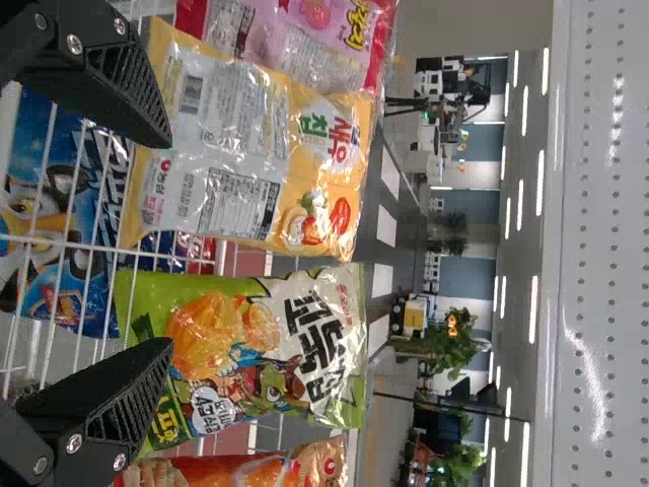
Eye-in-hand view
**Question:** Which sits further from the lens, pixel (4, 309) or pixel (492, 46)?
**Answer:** pixel (492, 46)

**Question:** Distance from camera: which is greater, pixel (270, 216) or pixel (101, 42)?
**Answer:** pixel (270, 216)

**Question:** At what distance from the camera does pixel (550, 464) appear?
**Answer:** 0.346 meters

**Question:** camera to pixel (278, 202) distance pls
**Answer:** 0.363 meters

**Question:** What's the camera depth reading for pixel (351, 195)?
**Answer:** 0.424 meters

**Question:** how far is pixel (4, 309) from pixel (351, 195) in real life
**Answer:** 0.368 meters

